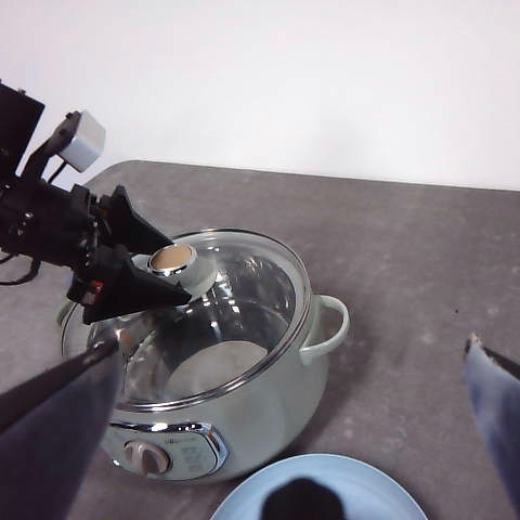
### Determine how far the end effector tips are from the steamer at (264,407). Report lengths in cm. Format: JSON
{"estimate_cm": 30.0}

### how far is the lid at (233,314) away from the gripper tips
Report lengths in cm. Format: JSON
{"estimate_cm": 44.2}

### Depth estimate for the plate at (373,488), please. Report lengths in cm. Format: JSON
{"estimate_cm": 43.0}

### Lateral shift needed to align the end effector with the plate at (373,488)? Report lengths in cm. Format: JSON Positive means right.
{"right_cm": 6.9}

### Tell me the up/down offset of the plate at (373,488) relative to the end effector's line of sight in the wrist image. Report lengths in cm. Format: JSON Use signs: + is down.
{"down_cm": 27.1}

